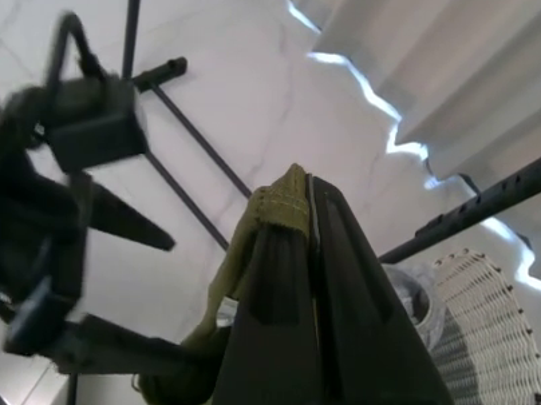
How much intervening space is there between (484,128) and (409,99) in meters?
0.279

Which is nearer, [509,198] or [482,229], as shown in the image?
[509,198]

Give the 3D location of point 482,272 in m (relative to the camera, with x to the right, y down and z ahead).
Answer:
(0.372, 0.122, 0.761)

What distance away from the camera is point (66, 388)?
0.610m

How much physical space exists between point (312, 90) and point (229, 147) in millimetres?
384

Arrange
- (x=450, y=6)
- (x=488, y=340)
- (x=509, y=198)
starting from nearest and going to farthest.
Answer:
(x=509, y=198), (x=488, y=340), (x=450, y=6)

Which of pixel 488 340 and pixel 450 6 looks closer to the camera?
pixel 488 340

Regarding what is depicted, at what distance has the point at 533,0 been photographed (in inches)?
40.28

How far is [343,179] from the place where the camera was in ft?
4.195

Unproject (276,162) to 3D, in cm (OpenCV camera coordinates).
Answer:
(1.7, -11.2, 121.8)

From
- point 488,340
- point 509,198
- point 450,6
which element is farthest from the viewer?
point 450,6

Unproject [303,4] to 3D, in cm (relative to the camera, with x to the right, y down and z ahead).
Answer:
(11.3, -68.2, 149.1)

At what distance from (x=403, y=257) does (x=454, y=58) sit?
0.794 metres

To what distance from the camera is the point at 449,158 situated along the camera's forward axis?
134.7 cm

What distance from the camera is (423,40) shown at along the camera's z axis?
1273 mm

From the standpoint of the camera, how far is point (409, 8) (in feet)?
4.146

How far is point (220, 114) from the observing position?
122.0 cm

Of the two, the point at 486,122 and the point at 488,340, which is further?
the point at 486,122

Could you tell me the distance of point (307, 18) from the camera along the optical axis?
150.7 cm

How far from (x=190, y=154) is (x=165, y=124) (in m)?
0.105

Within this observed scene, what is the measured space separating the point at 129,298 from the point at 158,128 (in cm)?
44.5

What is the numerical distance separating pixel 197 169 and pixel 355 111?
1.956 ft

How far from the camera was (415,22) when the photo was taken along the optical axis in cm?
126.5
